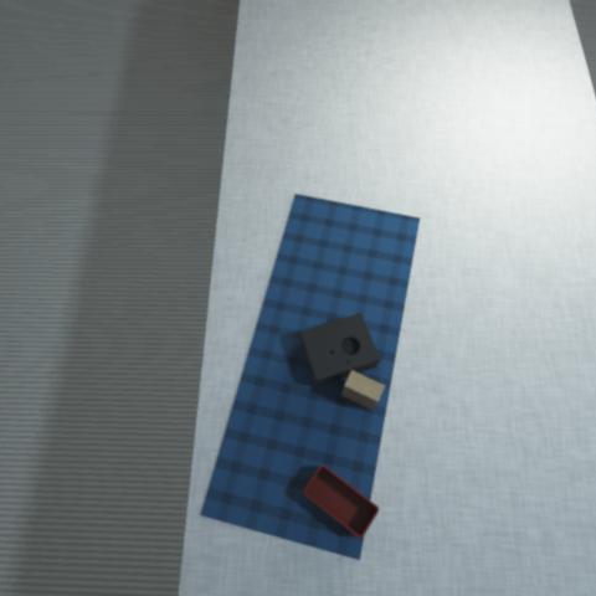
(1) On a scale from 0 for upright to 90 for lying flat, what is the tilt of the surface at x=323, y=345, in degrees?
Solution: 89
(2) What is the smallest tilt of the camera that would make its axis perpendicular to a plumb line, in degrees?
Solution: 68
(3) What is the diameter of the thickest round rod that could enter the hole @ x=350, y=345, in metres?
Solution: 0.027
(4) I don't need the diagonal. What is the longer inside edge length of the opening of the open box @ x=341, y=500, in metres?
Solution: 0.086
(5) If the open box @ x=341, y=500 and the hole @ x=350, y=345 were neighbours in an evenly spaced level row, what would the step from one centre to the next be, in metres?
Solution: 0.202
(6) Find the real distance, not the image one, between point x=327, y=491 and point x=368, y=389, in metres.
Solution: 0.150
